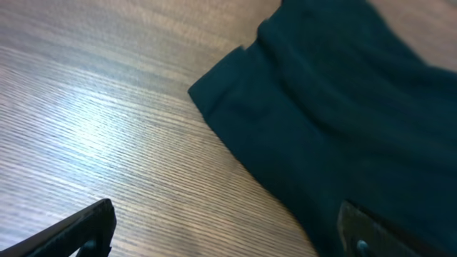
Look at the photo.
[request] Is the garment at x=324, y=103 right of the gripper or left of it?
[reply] right
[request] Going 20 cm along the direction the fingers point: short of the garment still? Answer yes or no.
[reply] no
